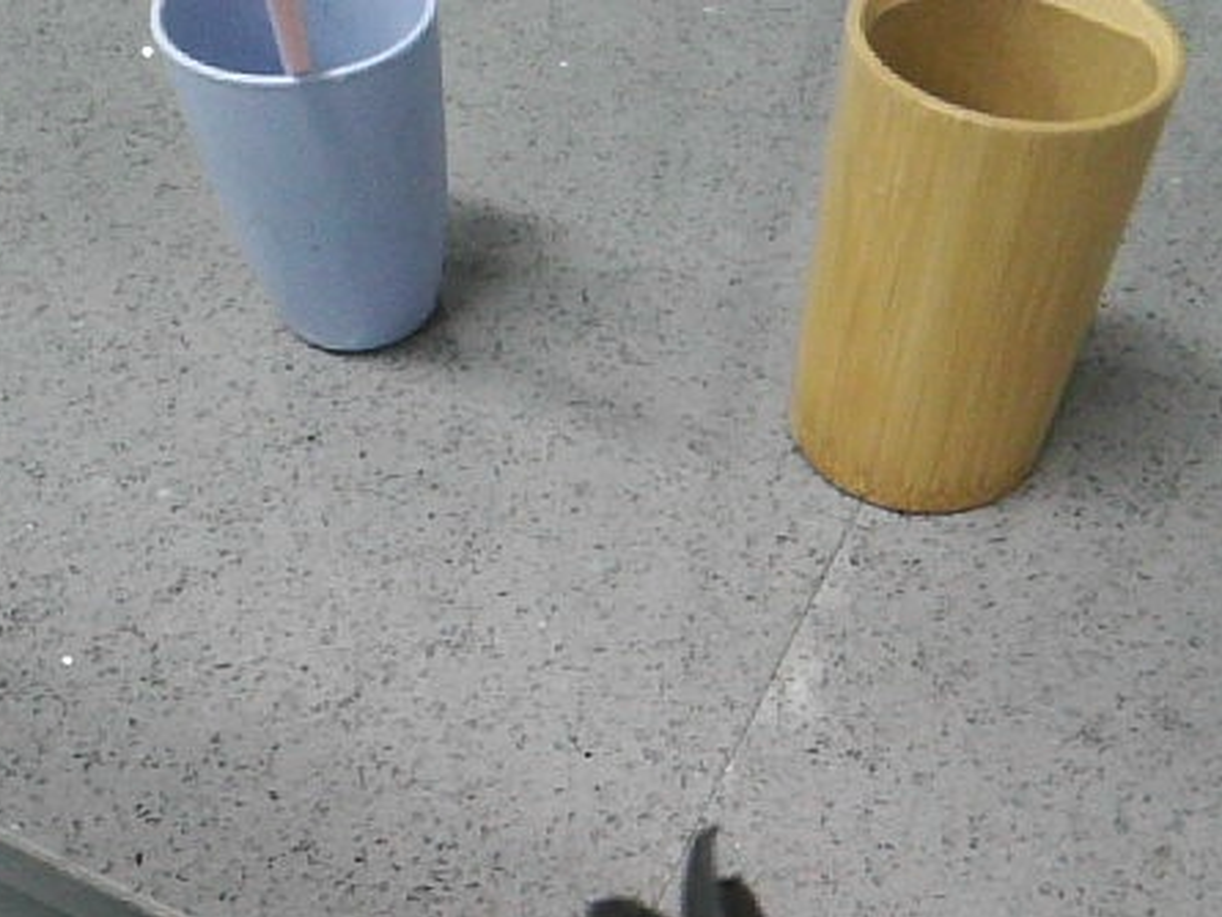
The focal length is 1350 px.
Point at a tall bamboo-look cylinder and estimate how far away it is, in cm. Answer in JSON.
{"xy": [998, 124], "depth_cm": 30.4}
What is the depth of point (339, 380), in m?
0.441
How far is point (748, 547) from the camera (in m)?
0.401
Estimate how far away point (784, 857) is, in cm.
34.0
